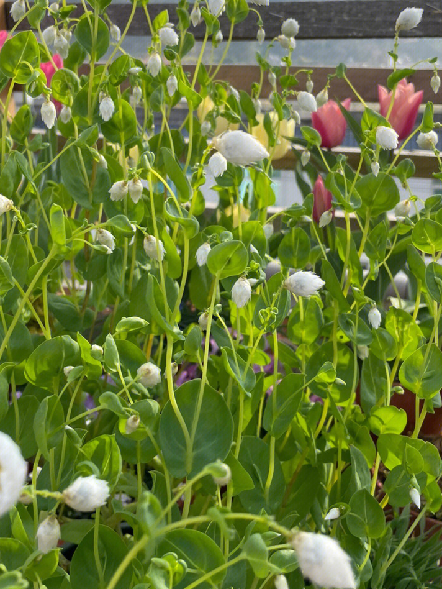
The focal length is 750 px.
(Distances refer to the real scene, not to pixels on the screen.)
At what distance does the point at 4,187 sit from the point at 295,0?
3.84ft

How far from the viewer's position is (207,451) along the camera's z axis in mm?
390

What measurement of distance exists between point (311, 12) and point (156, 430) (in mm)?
1252

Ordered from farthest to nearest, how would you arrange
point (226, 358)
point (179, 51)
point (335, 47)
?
point (335, 47)
point (179, 51)
point (226, 358)

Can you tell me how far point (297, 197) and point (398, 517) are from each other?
965mm

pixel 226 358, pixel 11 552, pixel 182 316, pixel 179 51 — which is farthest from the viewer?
pixel 182 316

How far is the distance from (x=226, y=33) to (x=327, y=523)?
130 cm

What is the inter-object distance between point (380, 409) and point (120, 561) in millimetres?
193

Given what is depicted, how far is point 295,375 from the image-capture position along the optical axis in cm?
45

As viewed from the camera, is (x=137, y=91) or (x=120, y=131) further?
(x=137, y=91)

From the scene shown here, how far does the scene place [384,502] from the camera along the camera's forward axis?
0.49 metres

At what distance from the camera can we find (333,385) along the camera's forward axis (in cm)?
49

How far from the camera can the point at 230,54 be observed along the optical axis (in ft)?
5.50

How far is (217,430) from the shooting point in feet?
1.28

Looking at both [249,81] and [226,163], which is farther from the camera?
[249,81]

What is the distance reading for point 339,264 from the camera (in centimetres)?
86

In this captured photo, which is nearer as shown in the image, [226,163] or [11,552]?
[11,552]

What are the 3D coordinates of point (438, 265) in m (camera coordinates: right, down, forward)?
(0.14, -0.02, 0.47)

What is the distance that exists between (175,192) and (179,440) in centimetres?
23

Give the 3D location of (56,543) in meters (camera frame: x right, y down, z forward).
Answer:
(-0.07, 0.10, 0.32)

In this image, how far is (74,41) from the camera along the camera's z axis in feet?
2.12

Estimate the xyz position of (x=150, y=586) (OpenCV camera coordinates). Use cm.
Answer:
(-3, 11, 29)

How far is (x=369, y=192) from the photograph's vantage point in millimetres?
528
